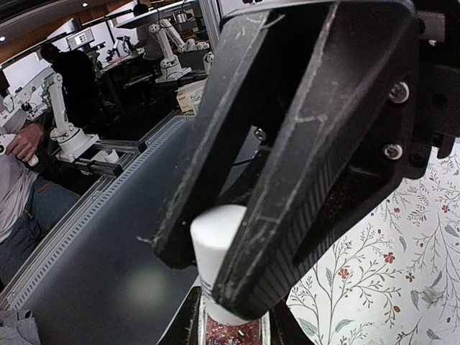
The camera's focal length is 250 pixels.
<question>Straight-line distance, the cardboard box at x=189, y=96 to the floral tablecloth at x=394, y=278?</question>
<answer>about 788 millimetres</answer>
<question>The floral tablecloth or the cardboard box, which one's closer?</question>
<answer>the floral tablecloth</answer>
